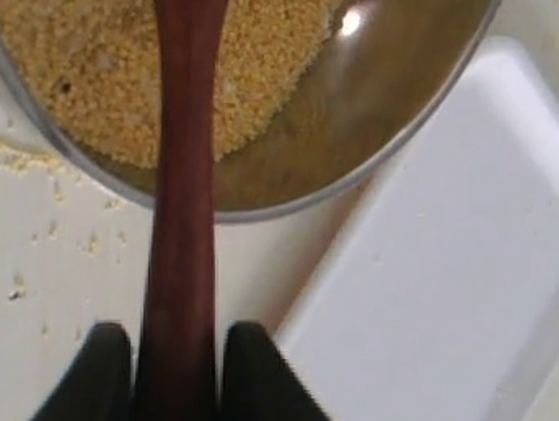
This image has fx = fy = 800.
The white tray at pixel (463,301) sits 37 cm from the camera.
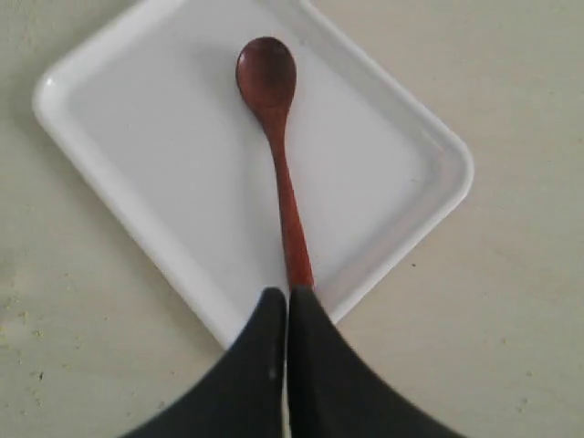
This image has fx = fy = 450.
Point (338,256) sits 29 cm from the camera.
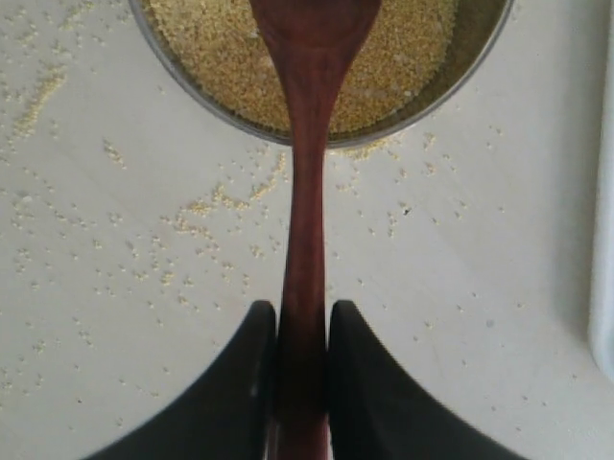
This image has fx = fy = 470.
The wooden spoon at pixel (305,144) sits 11 cm from the camera.
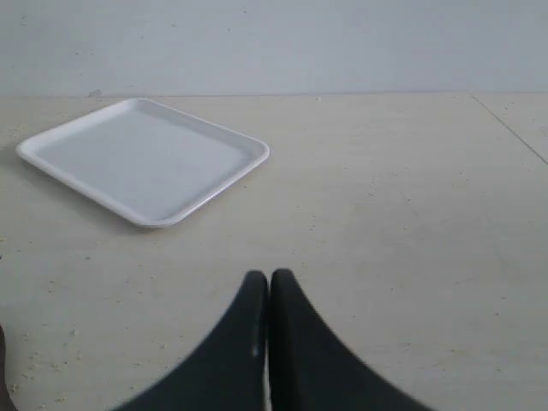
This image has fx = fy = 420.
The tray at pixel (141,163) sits 50 cm from the camera.
